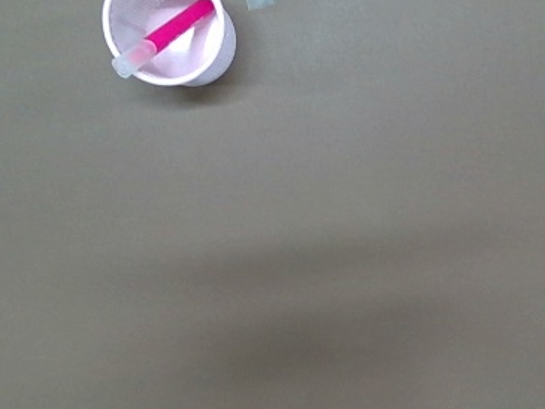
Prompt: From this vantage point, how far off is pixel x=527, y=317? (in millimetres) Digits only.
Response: 560

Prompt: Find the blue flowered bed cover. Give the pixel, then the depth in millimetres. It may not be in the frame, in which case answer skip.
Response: skip

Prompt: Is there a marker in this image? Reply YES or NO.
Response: YES

